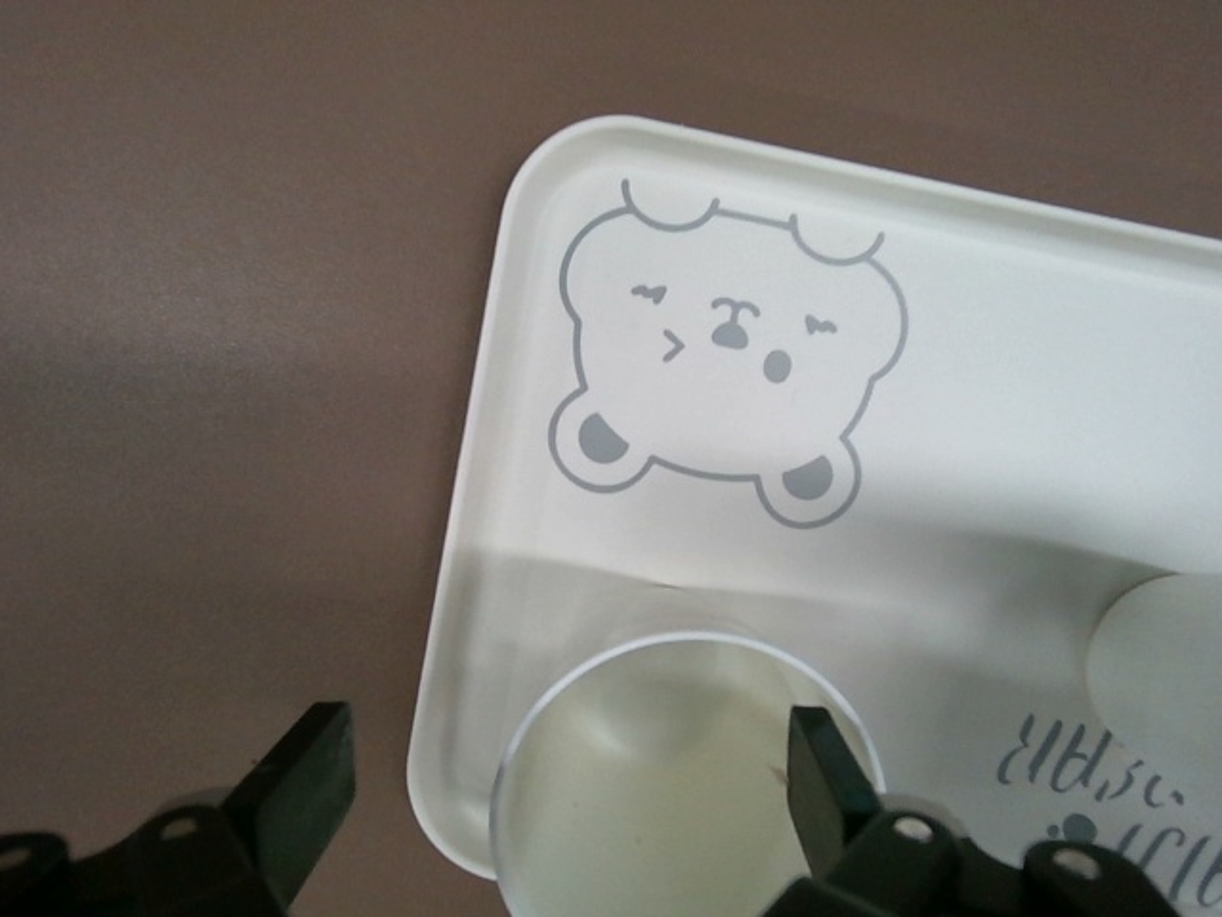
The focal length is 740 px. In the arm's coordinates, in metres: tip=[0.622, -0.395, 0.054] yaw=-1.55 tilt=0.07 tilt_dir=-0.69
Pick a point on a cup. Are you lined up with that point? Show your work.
Cup: at (638, 793)
Going straight down, the gripper lands at: (574, 673)
Error right in the picture ≈ 0.017 m
Error up in the picture ≈ -0.031 m
Picture right, in the arm's axes = (cos(yaw), sin(yaw)) = (cos(-1.55), sin(-1.55)) = (0.021, -1.000)
Picture up, in the arm's axes = (-sin(yaw), cos(yaw)) = (1.000, 0.021)
Move = error right * picture right + error up * picture up = 0.017 * (0.021, -1.000) + (-0.031) * (1.000, 0.021) = (-0.031, -0.018) m
Target = tip + move = (0.622, -0.395) + (-0.031, -0.018) = (0.591, -0.413) m
Length of the move = sqrt((-0.031)^2 + (-0.018)^2) = 0.036 m
Lined up (within 0.02 m)? 0.036 >= 0.02, so no
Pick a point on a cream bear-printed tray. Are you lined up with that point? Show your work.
Cream bear-printed tray: at (898, 415)
Going straight down, the gripper lands at: (574, 673)
Error right in the picture ≈ 0.099 m
Error up in the picture ≈ 0.073 m
Picture right, in the arm's axes = (cos(yaw), sin(yaw)) = (cos(-1.55), sin(-1.55)) = (0.021, -1.000)
Picture up, in the arm's axes = (-sin(yaw), cos(yaw)) = (1.000, 0.021)
Move = error right * picture right + error up * picture up = 0.099 * (0.021, -1.000) + 0.073 * (1.000, 0.021) = (0.075, -0.097) m
Target = tip + move = (0.622, -0.395) + (0.075, -0.097) = (0.697, -0.492) m
Length of the move = sqrt(0.075^2 + (-0.097)^2) = 0.123 m
Lined up (within 0.02 m)? 0.123 >= 0.02, so no
